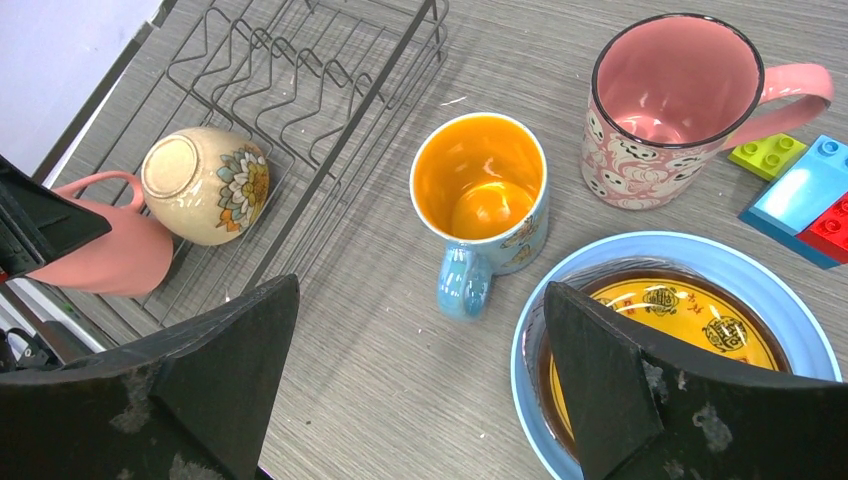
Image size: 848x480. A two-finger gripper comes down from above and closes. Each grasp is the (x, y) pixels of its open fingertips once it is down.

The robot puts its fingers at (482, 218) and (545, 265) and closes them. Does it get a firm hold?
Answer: Yes

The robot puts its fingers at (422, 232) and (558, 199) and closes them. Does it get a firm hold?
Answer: Yes

